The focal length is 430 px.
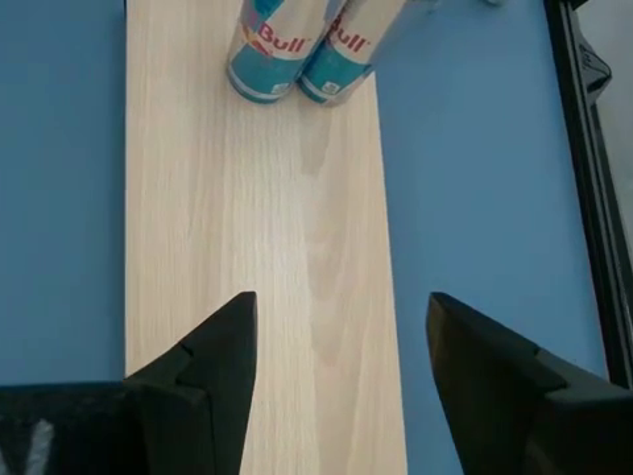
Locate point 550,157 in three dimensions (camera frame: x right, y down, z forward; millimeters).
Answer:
(263, -90, 486)

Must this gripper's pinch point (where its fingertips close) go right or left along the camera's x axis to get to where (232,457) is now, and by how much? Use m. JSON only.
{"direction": "left", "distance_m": 0.024}

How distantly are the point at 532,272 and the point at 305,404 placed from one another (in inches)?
11.26

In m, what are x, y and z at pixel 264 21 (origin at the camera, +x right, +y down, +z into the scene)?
(-0.029, -0.120, 0.239)

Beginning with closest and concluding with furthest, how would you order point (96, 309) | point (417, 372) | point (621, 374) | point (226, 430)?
point (226, 430)
point (96, 309)
point (417, 372)
point (621, 374)

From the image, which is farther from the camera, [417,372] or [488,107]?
[488,107]

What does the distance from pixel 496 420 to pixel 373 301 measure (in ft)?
0.846

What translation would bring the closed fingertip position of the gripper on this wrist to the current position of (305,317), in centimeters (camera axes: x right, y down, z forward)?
(-1.7, 3.8, 20.2)

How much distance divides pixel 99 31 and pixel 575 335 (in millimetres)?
531

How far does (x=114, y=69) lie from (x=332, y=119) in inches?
6.86

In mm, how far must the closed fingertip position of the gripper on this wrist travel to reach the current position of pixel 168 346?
202

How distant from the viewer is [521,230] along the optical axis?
45.2cm

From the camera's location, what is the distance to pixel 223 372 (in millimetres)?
70

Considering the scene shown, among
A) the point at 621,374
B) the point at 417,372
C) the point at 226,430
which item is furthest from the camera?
the point at 621,374

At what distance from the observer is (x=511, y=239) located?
44.5cm

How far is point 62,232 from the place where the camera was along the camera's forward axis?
0.296 metres

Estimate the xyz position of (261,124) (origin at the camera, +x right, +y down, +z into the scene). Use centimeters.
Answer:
(-4.1, -8.4, 32.1)

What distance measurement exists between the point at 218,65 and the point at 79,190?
0.136 meters

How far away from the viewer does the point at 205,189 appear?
0.981 feet

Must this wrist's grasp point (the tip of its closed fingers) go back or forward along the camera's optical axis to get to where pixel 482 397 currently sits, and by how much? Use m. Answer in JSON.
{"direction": "back", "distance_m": 0.031}

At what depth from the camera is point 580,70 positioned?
1.664 ft

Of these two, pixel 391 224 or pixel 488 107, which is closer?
pixel 391 224

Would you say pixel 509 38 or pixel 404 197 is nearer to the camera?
pixel 404 197

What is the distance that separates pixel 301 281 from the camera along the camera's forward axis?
1.029ft

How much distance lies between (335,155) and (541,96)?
0.305 m

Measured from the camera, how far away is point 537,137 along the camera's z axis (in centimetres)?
48.4

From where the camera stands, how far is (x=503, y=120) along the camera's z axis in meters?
0.469
